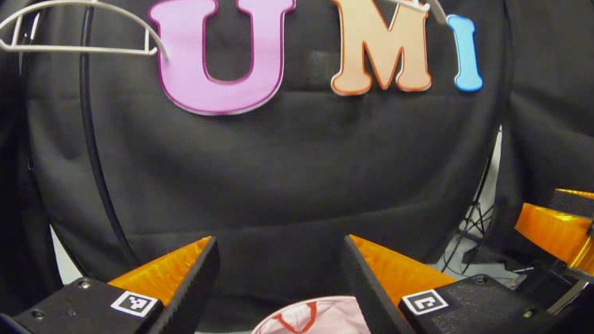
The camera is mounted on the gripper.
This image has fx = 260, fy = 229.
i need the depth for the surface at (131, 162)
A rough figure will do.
49 centimetres
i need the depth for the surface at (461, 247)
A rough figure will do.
122 centimetres
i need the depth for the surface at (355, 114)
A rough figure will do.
59 centimetres
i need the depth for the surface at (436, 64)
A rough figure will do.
60 centimetres
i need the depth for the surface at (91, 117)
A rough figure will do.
30 centimetres
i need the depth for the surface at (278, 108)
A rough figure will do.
54 centimetres
